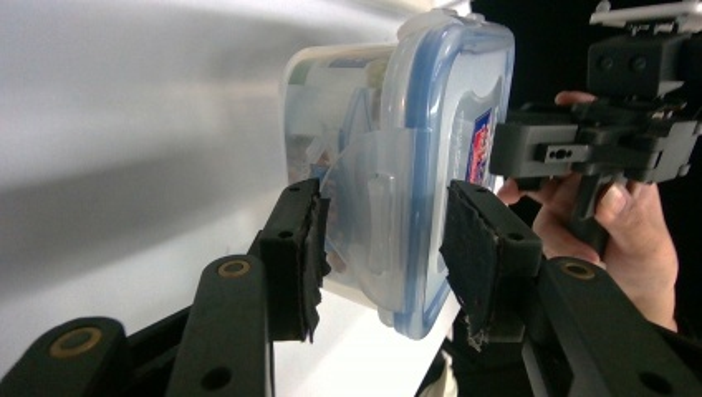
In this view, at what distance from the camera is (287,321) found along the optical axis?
0.078m

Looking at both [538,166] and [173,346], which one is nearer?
[173,346]

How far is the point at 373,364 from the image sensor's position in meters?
0.201

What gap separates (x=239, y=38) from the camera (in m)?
0.150

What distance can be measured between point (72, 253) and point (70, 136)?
32mm

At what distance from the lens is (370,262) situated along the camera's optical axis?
107 mm

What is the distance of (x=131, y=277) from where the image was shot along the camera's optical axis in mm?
106

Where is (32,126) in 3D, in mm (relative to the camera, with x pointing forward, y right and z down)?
(91, -82, -19)

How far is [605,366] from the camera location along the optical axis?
4.7cm

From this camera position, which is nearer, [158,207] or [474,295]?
[474,295]

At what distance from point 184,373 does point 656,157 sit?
0.710 ft

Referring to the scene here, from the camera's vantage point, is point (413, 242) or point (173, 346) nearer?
point (173, 346)

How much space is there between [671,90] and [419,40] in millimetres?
174

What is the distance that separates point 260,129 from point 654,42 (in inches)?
7.78

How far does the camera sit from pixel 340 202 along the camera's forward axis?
11.1cm

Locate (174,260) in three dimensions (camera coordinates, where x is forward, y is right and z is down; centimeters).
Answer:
(11.7, -5.8, 2.0)

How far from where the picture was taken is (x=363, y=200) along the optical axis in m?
0.101
